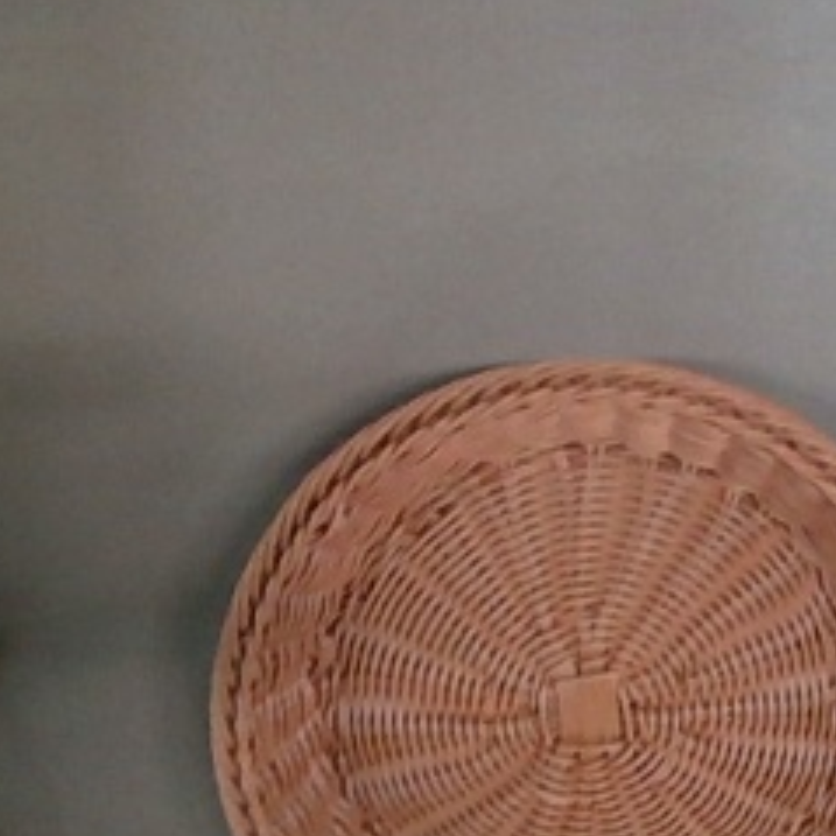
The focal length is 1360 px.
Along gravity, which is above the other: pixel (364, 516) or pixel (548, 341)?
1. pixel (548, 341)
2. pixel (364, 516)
2
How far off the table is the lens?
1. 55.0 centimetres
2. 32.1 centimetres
1
